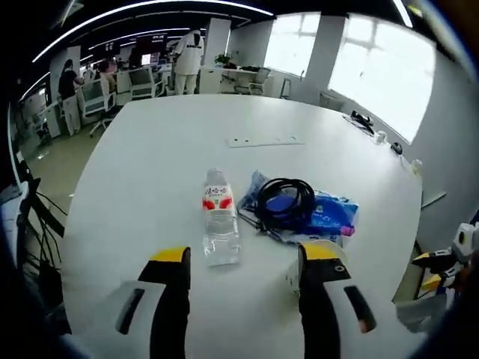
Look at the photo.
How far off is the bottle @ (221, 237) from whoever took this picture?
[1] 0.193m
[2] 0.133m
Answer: [1]
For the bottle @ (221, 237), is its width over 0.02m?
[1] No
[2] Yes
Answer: [2]
